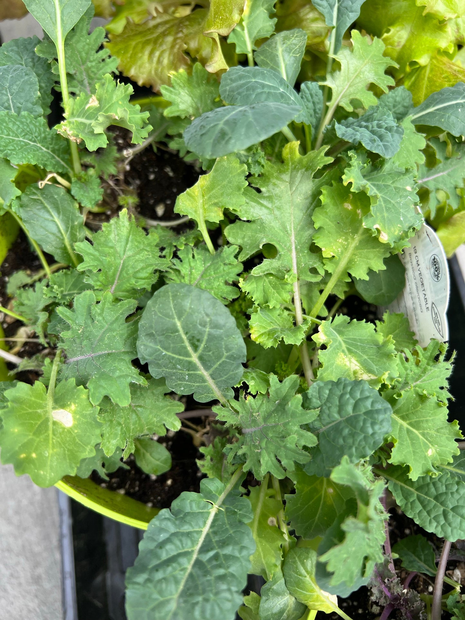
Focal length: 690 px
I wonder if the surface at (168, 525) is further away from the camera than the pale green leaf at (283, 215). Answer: No
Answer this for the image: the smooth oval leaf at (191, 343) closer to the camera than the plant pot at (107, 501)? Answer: Yes
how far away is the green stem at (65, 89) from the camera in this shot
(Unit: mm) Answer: 360
